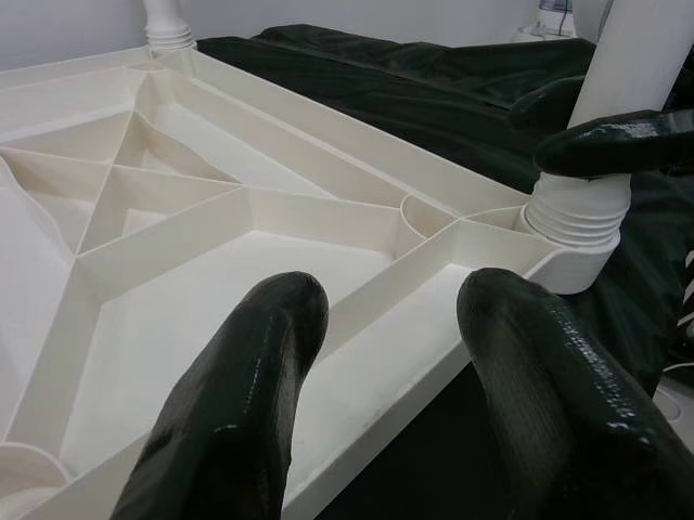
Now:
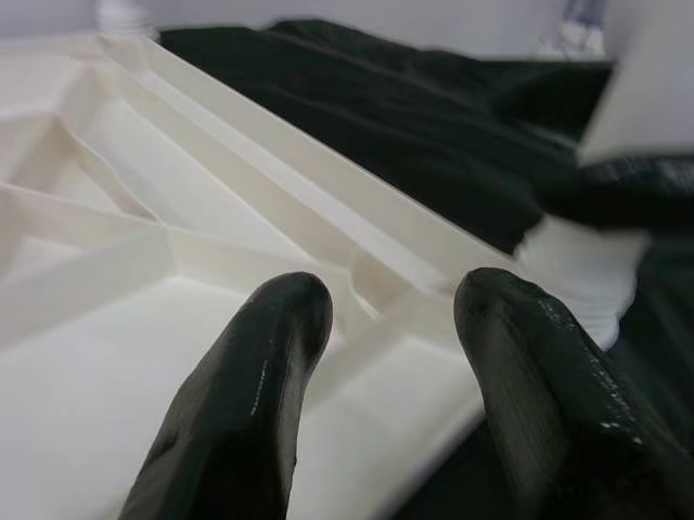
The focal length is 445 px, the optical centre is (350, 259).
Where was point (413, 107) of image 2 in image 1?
[400, 96]
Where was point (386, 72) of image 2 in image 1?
[372, 67]
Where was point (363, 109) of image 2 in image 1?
[356, 102]
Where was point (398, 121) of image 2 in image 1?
[388, 109]
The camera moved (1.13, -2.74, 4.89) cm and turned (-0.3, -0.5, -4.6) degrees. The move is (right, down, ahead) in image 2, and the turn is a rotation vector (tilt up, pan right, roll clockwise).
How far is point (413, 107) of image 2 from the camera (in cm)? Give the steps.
Match in image 1: (400, 96)
Lens distortion: small
With the camera's turn undone = (400, 96) rotated by (0.3, 0.5, 4.6) degrees = (417, 98)
Parallax in y = 98 - 107 = -9 px, too small to triangulate
Depth by eye ~ 46.4 cm
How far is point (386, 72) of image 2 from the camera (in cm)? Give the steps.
Match in image 1: (372, 67)
Lens distortion: small
With the camera's turn undone = (372, 67) rotated by (0.3, 0.5, 4.6) degrees = (391, 67)
Parallax in x = 391 - 386 = 5 px, too small to triangulate
Depth by eye ~ 54.1 cm
